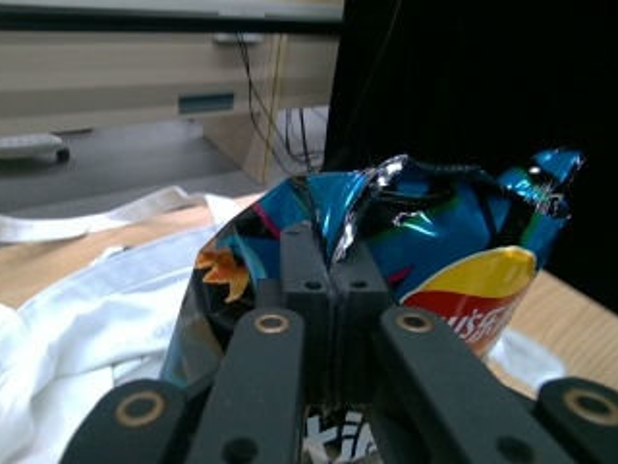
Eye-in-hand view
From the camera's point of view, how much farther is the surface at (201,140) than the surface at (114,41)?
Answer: 0.86 m
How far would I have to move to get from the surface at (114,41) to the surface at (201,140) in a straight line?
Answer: 0.87 m
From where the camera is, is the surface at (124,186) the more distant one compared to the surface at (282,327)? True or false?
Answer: true
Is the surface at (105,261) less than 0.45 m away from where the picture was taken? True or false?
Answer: true
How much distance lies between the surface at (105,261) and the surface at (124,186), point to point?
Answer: 1.44 m
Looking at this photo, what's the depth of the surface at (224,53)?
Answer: 1.39 m
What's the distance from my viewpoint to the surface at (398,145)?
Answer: 1.59 m
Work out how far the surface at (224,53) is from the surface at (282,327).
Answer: 1.48 m
